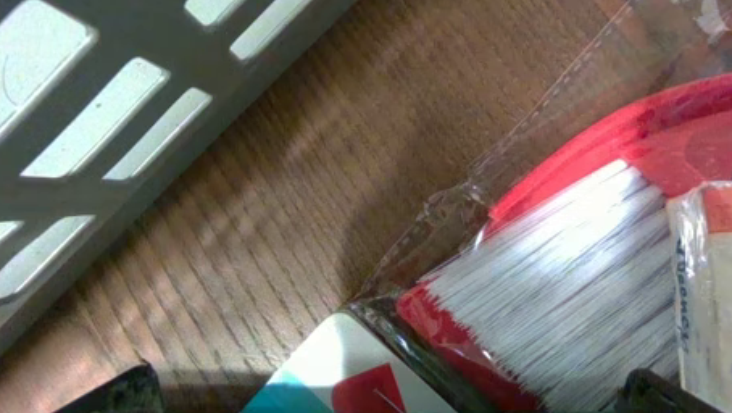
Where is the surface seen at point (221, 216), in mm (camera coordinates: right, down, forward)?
(-45, 3, 165)

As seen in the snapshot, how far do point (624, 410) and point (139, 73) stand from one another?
0.102 meters

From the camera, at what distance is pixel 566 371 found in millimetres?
137

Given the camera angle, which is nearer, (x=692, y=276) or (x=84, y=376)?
(x=692, y=276)

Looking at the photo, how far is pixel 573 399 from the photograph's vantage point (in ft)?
0.446

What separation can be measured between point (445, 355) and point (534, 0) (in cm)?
10.8

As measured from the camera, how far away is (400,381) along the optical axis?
14.8cm

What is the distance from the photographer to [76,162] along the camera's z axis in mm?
93

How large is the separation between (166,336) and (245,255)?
3.6cm

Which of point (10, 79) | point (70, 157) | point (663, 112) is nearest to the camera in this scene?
point (10, 79)

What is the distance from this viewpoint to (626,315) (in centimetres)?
13.5

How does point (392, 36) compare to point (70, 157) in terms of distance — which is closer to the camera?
point (70, 157)

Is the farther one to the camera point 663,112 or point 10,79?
point 663,112

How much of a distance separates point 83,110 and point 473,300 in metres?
0.105

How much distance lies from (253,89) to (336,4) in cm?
3.2

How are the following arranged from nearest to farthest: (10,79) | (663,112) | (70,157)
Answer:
(10,79), (70,157), (663,112)

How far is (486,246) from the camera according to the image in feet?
0.480

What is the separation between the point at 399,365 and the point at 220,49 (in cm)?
9.6

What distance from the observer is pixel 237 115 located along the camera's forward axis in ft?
0.543

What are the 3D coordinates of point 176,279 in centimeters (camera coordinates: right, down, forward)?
(-5.9, 2.3, 16.6)

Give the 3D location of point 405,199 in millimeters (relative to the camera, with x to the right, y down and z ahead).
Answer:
(12, -2, 156)

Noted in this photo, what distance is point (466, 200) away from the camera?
15.1cm

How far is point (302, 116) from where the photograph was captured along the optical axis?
163mm
